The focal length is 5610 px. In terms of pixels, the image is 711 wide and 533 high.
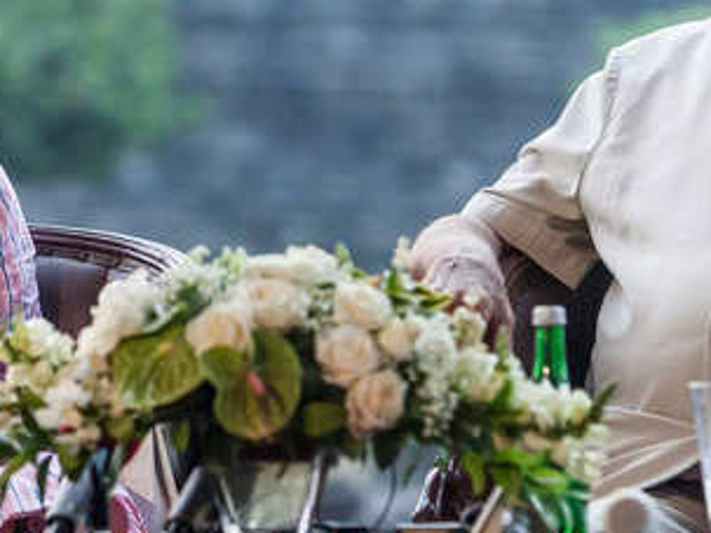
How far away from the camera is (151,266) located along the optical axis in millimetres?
8203

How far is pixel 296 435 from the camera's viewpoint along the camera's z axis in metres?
5.55

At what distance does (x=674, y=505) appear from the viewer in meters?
7.04

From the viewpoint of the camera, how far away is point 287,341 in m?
5.52

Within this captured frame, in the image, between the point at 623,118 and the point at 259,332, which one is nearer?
the point at 259,332

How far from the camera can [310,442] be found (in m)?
5.57

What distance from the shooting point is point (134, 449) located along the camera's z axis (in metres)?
5.90

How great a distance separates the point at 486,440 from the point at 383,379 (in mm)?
221

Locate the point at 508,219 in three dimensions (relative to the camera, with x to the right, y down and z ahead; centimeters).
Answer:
(21, -7, 783)

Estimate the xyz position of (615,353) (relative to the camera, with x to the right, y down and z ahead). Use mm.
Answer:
(350, 117, 7527)

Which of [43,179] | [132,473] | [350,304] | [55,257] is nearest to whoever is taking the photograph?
[350,304]

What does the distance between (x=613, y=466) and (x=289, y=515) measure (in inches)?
66.2

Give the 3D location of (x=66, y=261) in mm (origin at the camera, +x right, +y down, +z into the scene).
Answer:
(-436, -7, 8469)

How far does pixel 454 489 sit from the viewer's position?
7227mm

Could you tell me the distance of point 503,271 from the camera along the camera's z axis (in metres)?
7.72

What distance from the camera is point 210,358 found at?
5.43m

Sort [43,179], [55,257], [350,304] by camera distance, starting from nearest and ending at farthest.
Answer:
[350,304]
[55,257]
[43,179]

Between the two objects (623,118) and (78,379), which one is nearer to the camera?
(78,379)

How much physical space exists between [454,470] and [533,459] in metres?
1.60

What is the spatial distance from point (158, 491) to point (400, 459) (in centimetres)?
146

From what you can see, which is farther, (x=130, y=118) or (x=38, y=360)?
(x=130, y=118)

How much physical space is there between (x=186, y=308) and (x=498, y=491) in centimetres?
37

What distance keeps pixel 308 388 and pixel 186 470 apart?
1.30ft
